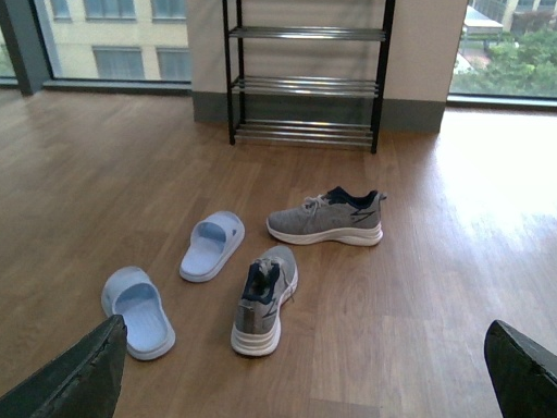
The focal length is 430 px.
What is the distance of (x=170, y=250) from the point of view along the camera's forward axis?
3.211ft

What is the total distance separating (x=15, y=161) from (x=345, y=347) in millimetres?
1206

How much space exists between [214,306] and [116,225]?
0.389m

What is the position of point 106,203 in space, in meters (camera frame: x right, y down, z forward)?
(-0.463, -0.016, 1.156)

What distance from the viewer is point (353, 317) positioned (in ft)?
2.660

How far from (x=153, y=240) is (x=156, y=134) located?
704 mm

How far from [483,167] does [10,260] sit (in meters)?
1.357

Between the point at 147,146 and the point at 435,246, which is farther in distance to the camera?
the point at 147,146

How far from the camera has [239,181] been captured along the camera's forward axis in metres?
1.283

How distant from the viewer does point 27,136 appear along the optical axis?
5.101ft

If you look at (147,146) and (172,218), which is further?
(147,146)

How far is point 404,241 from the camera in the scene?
103.5 cm

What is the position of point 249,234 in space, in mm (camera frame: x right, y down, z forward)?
(-70, 62, 1044)

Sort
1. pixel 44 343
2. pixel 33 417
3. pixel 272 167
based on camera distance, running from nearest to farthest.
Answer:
pixel 33 417 → pixel 44 343 → pixel 272 167

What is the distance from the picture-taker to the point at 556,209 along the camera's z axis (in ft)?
3.874

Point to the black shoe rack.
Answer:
(307, 54)

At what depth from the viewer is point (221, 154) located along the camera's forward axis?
1457 millimetres

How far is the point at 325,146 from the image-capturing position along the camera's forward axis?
153.6 cm
